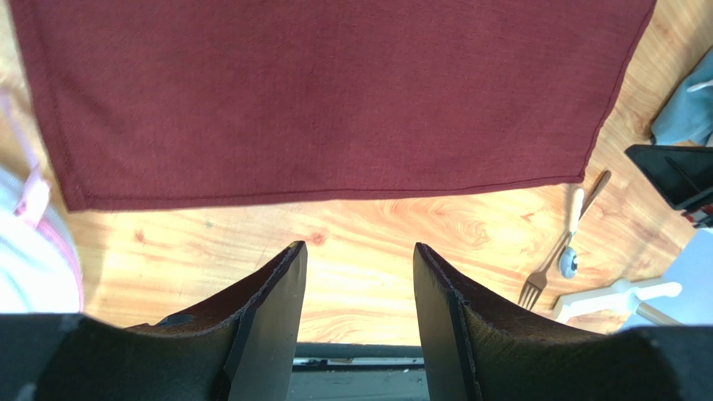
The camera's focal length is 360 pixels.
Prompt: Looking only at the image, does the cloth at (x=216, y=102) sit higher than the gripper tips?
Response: yes

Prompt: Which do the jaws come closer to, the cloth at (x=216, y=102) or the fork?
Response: cloth

